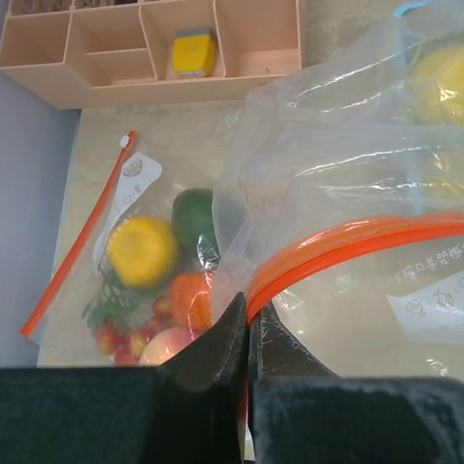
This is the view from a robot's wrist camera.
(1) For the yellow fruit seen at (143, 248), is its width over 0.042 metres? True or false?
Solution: True
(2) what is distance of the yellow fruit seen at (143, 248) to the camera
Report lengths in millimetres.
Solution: About 363 millimetres from the camera.
